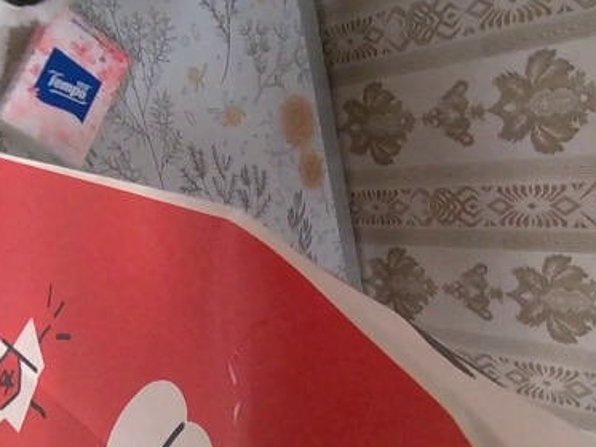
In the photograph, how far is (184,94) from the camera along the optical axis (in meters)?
0.421

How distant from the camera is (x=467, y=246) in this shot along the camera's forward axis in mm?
512

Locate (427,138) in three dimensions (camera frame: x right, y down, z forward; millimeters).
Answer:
(100, -66, 509)

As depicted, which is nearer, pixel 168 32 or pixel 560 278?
pixel 168 32

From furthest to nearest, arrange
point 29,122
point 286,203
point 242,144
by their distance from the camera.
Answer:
point 286,203
point 242,144
point 29,122

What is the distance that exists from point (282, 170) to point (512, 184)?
168 mm

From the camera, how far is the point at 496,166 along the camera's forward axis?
1.568 feet

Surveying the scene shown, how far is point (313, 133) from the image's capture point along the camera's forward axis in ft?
1.691

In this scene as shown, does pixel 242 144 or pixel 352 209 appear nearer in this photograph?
pixel 242 144

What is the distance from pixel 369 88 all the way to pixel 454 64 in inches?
3.04

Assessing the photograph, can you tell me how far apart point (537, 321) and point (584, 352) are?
37mm

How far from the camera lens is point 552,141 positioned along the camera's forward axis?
44.6 centimetres

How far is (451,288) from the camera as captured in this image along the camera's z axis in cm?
53.1

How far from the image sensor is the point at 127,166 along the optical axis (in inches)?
15.35

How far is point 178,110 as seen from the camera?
1.371ft

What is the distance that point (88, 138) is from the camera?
34.1 cm

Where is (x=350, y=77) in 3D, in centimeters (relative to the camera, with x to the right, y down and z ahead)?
(4.3, -12.2, 54.1)

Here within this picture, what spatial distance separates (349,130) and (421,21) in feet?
0.359

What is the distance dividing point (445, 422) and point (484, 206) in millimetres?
442

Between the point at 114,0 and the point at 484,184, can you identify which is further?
the point at 484,184

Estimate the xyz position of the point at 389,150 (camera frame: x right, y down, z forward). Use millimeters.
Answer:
(75, -60, 537)

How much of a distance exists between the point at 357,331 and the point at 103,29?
13.59 inches

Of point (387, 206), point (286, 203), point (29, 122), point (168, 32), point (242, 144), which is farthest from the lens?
point (387, 206)
